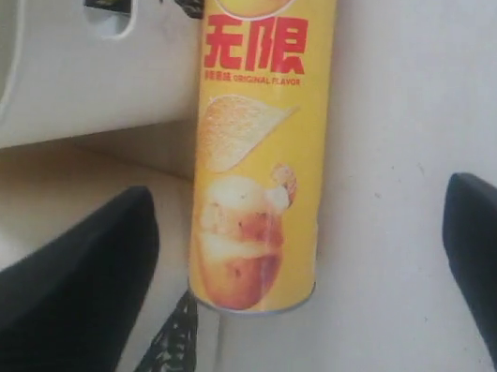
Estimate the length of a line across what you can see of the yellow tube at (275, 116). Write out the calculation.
True size ≈ 5.8 cm
Edge pixels: (198, 110), (326, 120)
Apparent size = √((326 − 198)² + (120 − 110)²) = 128 px
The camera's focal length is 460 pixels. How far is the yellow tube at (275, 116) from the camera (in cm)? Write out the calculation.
Depth = focal length × true size ÷ apparent size = 460 × 5.8 ÷ 128 = 20.8 cm
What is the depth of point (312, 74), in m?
0.202
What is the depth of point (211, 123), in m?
0.202
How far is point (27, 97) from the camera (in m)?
0.155
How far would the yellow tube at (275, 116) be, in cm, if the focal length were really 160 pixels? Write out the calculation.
Depth = focal length × true size ÷ apparent size = 160 × 5.8 ÷ 128 = 7.2 cm
